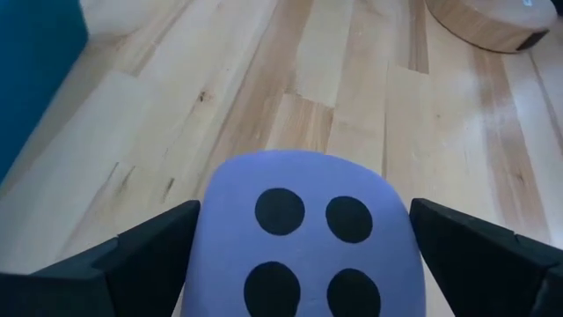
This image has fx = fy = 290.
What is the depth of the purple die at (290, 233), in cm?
10.0
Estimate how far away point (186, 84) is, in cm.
22.1
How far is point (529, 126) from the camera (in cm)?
26.6
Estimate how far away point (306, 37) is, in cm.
27.5
